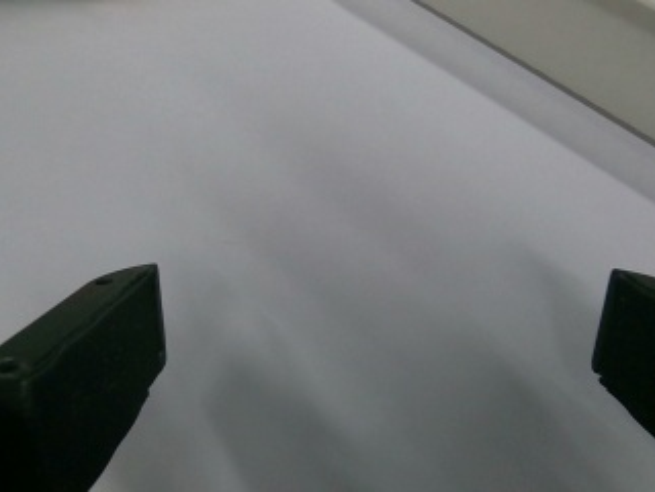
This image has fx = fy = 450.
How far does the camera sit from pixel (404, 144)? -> Approximately 13.8 centimeters.
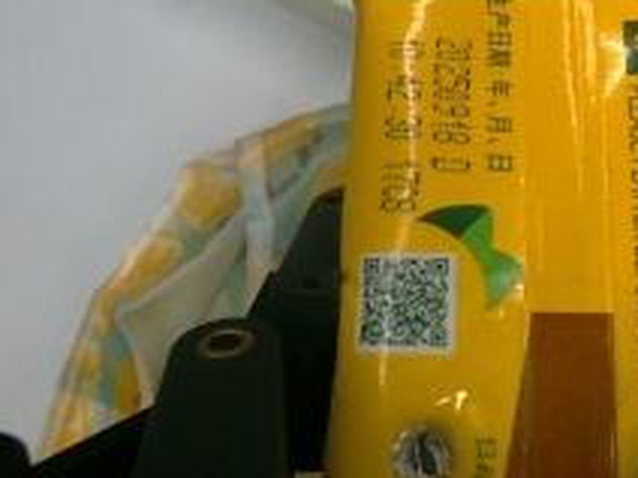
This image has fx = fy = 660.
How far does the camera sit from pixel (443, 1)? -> Approximately 8.2 centimeters.
